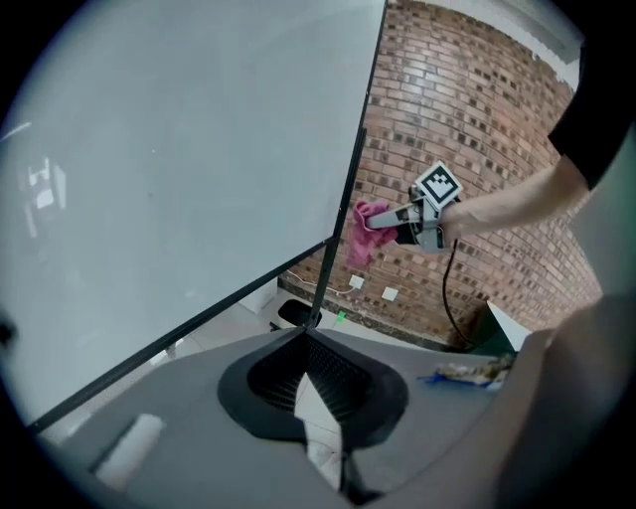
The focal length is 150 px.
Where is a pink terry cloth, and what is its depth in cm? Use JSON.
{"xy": [363, 239], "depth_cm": 32.3}
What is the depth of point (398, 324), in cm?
108.5
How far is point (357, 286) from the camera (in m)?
1.097
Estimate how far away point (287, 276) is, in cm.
129.9
